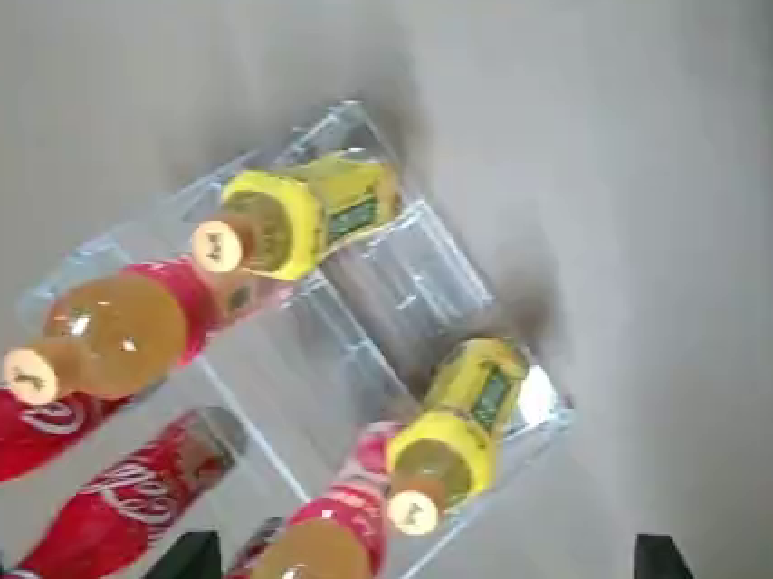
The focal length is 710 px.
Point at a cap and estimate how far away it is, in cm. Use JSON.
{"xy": [38, 371], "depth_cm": 32.5}
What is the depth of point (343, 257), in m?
0.598
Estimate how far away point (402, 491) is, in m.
0.394
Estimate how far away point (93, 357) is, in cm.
34.6
